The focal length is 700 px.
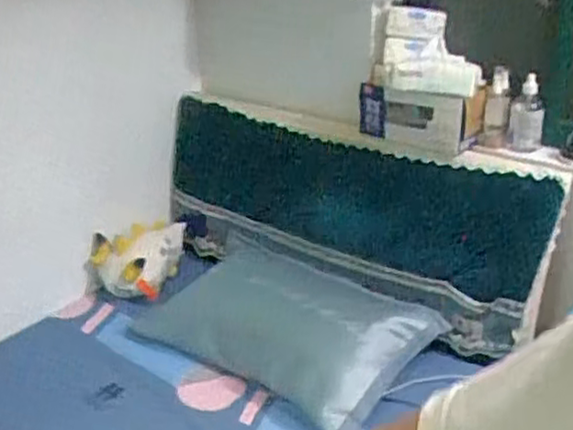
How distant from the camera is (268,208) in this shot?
2.094 m

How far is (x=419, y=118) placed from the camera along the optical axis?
1.708m

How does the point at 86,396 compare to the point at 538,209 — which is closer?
the point at 538,209

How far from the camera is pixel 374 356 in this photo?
1.730 m

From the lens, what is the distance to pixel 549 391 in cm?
30.1

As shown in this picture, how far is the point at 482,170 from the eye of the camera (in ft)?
5.665

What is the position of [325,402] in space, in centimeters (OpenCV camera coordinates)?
(9.2, 44.1, 165.5)

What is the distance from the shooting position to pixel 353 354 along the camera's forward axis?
5.626 feet

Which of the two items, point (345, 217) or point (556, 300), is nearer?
point (556, 300)

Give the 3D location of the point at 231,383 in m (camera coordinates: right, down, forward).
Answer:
(-0.141, 0.435, 1.817)

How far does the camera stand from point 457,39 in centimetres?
177.0

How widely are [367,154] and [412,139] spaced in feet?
0.383

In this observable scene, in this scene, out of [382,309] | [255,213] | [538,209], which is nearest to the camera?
[538,209]

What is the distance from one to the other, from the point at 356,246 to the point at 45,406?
3.005 feet

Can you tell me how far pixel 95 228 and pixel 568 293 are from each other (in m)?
1.447

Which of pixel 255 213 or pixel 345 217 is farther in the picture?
pixel 255 213

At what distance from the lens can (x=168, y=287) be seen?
2.176 m

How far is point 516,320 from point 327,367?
0.468 metres

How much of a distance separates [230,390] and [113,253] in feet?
1.874

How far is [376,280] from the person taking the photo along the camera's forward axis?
1.916 meters

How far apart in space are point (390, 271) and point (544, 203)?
0.441m

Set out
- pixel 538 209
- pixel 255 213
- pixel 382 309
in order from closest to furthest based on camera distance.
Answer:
pixel 538 209, pixel 382 309, pixel 255 213

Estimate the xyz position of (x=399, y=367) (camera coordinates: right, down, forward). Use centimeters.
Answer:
(27.7, 37.1, 172.3)
